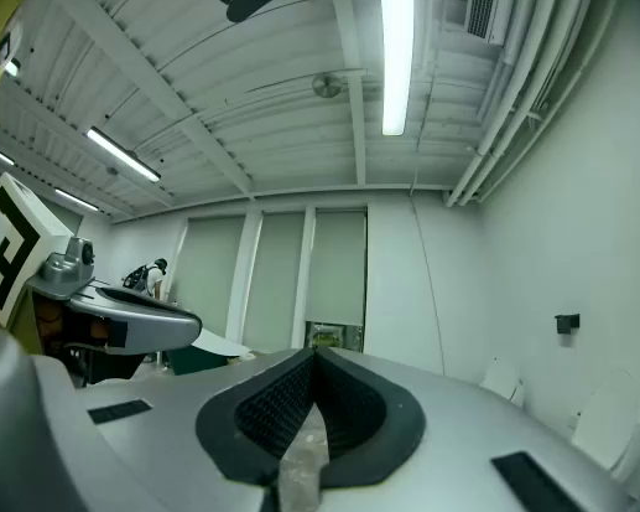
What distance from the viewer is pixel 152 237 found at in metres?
3.254

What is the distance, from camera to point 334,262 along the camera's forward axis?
2402 mm

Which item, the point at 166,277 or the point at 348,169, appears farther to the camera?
the point at 166,277

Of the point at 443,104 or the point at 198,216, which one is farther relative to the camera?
the point at 198,216

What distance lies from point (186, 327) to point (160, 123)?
2723mm

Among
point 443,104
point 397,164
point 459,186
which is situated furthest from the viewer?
point 397,164

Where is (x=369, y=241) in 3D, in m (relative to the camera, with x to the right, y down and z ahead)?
(0.619, -0.185, 2.299)

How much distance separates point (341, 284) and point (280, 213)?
143.0 cm

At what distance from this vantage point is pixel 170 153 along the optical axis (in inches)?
76.72

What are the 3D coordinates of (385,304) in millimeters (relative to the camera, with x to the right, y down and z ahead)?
(746, 548, 2036)

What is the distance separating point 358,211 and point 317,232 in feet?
2.119

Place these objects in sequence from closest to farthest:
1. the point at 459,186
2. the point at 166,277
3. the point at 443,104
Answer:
the point at 443,104 < the point at 459,186 < the point at 166,277

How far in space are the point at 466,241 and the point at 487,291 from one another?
65.7cm

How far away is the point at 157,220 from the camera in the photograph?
3.375m

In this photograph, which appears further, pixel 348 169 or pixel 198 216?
pixel 198 216

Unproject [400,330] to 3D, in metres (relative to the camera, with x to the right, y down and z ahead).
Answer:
(0.892, 0.820, 1.910)

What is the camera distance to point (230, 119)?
160.4 centimetres

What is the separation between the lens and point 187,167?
90.03 inches

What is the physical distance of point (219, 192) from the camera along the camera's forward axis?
2786 mm

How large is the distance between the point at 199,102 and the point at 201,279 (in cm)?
253.2

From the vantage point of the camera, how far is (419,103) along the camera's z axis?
1307mm

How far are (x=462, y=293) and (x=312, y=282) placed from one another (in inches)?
71.12

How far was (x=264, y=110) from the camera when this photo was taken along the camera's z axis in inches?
60.34
